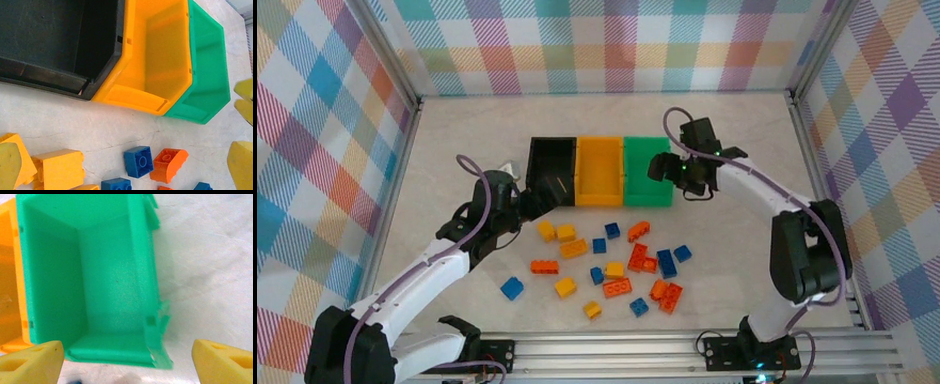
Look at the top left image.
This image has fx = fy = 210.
| width (the orange-red brick seen at <169, 164>) | 0.036m. |
| longest side of the orange-red brick seen at <169, 164> | 0.057m. |
| Euclidean the orange-red brick seen at <169, 164>–the blue brick seen at <139, 161> | 0.051m. |
